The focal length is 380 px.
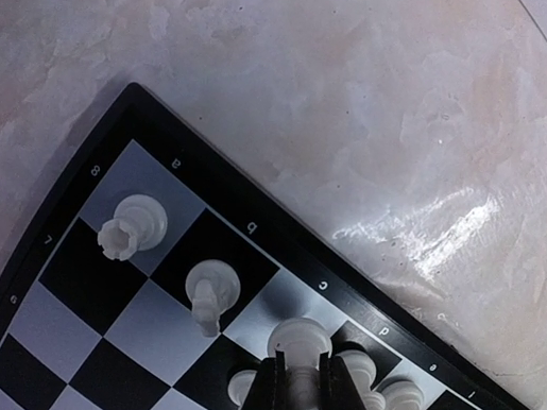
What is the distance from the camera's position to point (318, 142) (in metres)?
0.136

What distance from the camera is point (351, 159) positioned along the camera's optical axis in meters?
0.137

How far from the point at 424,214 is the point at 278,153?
0.063 metres

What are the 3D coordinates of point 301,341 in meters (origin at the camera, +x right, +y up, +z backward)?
(0.008, -0.039, -0.102)

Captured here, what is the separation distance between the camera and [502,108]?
140mm

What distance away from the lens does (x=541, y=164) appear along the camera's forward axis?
0.145 m

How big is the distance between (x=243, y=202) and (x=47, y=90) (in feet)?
0.296

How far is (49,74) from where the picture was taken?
0.123 meters

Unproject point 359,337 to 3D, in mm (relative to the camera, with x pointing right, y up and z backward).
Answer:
(31, -49, -130)

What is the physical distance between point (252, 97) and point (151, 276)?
7.2 cm

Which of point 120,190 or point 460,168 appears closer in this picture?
point 120,190

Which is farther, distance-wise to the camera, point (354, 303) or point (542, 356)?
point (542, 356)

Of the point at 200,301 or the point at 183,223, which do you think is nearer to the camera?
the point at 200,301

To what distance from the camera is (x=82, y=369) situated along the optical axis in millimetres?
124

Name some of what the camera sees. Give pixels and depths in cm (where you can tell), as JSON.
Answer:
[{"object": "white knight", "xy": [211, 294], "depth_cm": 10.0}, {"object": "white rook", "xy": [130, 226]}]

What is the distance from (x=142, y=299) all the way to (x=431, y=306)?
117 mm

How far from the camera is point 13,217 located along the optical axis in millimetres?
130

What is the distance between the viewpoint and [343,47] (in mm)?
131
